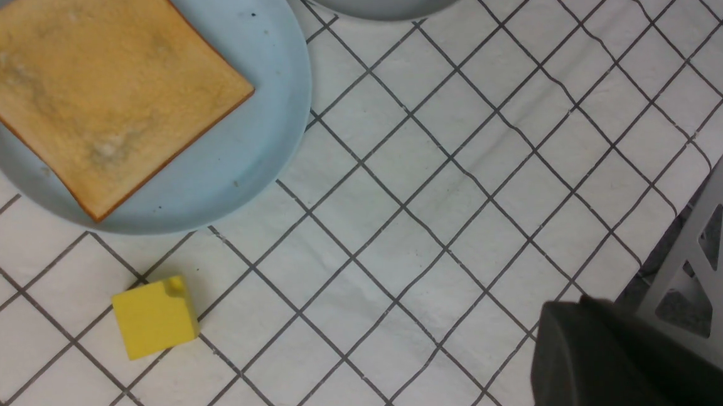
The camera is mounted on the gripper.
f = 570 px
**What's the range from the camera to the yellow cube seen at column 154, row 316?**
11.6 inches

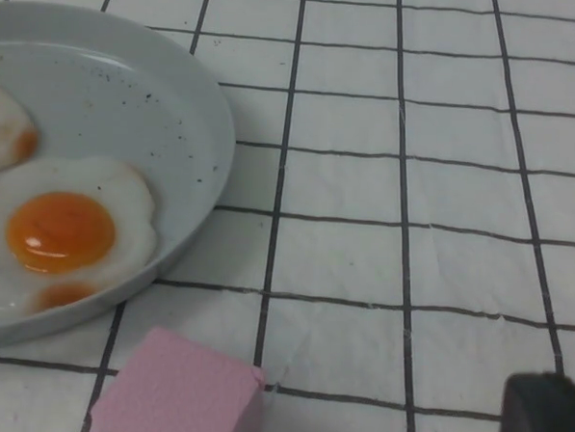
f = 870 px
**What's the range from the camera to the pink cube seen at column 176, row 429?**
8.5 inches

